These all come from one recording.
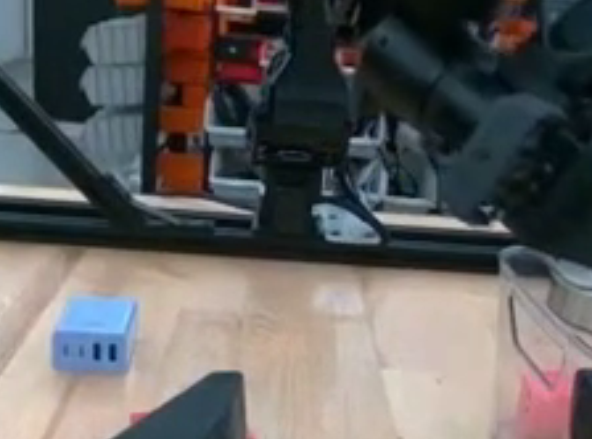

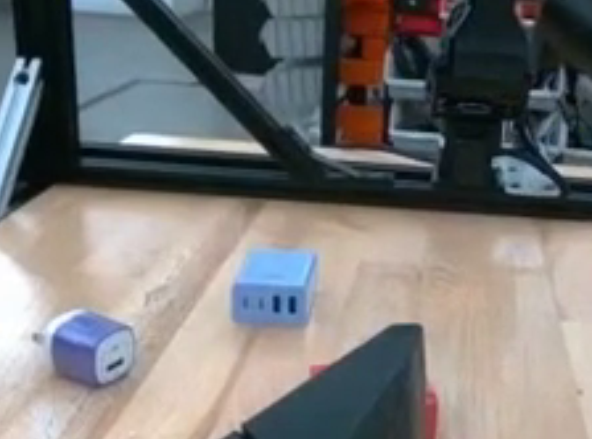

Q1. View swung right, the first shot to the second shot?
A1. no

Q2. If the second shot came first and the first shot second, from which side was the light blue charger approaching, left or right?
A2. right

